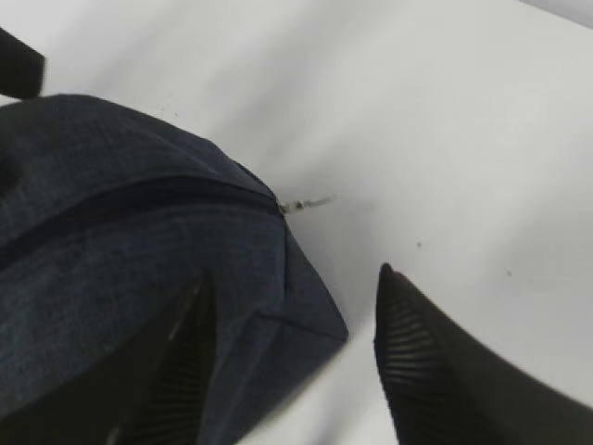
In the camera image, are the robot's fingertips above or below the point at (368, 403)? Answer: above
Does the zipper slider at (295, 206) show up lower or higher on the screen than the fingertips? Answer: higher
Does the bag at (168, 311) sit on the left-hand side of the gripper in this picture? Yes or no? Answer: yes
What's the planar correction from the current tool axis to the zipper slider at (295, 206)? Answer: right 0.2 in, then down 2.4 in
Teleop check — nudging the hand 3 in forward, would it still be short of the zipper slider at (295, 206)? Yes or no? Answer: yes
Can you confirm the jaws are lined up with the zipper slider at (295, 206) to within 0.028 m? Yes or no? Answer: no
